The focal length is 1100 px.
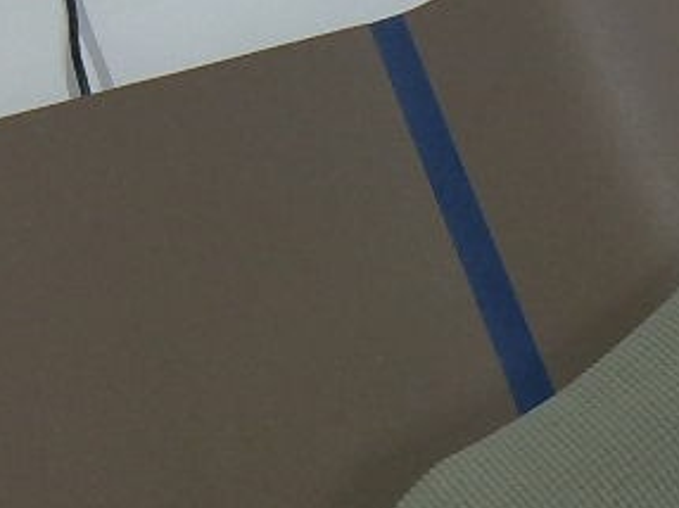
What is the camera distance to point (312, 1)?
0.473m

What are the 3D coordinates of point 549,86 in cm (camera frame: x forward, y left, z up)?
(31.1, -5.9, 4.7)

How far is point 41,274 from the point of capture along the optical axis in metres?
0.299

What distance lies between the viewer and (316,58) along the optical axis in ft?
1.063

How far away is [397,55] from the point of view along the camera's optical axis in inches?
12.65

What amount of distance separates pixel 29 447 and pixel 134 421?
0.98 inches

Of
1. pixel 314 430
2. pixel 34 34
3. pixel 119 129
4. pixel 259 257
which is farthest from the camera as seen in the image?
pixel 34 34

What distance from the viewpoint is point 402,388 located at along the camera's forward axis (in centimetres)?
27.2

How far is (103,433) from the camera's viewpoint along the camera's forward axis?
0.904ft

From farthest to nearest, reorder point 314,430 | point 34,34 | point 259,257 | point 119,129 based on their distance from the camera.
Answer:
point 34,34, point 119,129, point 259,257, point 314,430

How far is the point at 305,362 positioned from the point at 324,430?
0.019 metres

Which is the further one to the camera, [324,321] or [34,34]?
[34,34]

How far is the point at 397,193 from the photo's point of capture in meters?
0.300

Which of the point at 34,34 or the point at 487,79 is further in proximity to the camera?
the point at 34,34

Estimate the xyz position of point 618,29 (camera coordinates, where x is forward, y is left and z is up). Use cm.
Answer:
(31.8, -8.0, 6.5)

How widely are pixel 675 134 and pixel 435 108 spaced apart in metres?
0.067

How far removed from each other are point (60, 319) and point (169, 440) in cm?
4.5

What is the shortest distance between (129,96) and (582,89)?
0.412 feet

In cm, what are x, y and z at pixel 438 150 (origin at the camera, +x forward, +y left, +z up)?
(30.5, -2.7, 2.8)

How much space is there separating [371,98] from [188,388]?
0.096 meters

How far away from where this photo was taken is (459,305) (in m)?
0.281

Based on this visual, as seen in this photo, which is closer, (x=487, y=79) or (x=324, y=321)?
(x=324, y=321)

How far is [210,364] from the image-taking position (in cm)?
28.1
